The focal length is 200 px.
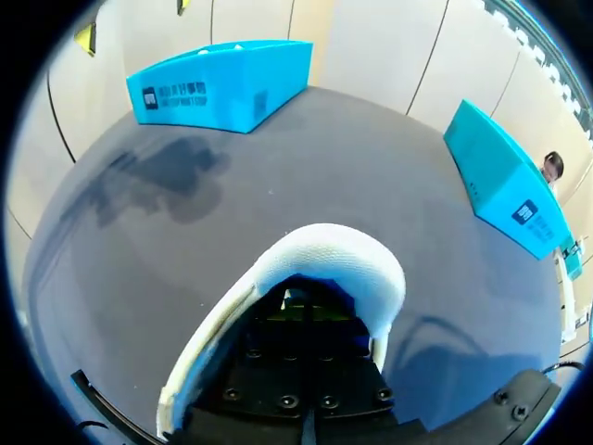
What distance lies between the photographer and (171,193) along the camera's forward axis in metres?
0.196

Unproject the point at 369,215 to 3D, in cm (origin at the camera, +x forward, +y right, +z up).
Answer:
(21.3, 6.7, 1.4)

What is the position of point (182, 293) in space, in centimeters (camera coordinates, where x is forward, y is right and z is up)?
(14.0, -11.4, -5.8)

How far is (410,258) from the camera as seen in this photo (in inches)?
7.46

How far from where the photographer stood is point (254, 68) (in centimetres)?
19.4

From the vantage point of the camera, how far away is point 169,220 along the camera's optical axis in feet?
0.578

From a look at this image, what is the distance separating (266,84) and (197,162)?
0.540 ft

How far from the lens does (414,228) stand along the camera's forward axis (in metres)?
0.213

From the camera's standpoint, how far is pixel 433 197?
0.251m

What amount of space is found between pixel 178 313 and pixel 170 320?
1.1cm

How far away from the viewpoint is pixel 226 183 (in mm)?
213

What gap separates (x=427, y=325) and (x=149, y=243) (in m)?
0.301

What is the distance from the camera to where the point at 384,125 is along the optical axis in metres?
0.360

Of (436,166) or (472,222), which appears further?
(436,166)

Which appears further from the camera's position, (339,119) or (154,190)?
(339,119)

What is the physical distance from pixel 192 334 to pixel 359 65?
52.03 inches

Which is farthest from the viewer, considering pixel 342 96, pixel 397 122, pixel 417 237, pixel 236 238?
pixel 342 96

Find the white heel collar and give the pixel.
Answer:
(334, 260)
